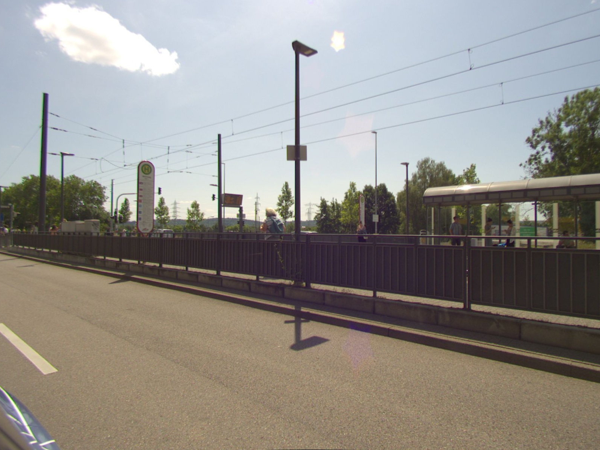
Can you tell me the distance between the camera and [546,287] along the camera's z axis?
4130mm

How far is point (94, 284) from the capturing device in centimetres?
1054

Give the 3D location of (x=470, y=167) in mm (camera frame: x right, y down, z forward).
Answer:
(16228, -5344, 34908)

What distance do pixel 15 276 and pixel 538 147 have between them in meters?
48.8

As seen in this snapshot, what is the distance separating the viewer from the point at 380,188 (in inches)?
2907

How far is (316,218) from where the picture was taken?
78778 millimetres

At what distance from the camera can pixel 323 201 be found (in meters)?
79.3

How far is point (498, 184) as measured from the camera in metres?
15.1

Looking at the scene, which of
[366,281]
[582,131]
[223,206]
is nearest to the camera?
[366,281]

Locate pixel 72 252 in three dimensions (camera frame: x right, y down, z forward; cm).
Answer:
(-952, 114, 1610)

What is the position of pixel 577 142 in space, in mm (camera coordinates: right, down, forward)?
(29872, -8640, 39112)

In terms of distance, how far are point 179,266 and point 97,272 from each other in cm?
414

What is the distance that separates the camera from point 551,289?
13.6ft

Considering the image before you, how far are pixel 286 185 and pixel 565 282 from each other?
49.4 metres

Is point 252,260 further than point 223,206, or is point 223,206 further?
point 223,206

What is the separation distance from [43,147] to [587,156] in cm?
4701

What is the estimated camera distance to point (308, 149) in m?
7.33

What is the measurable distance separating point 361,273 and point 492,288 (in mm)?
2000

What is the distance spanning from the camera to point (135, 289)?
950 centimetres

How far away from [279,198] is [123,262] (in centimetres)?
3990

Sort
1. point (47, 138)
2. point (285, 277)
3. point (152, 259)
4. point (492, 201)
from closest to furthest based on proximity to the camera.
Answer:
point (285, 277) < point (152, 259) < point (492, 201) < point (47, 138)

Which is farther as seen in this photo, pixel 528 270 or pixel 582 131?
pixel 582 131

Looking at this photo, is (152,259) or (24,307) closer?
(24,307)
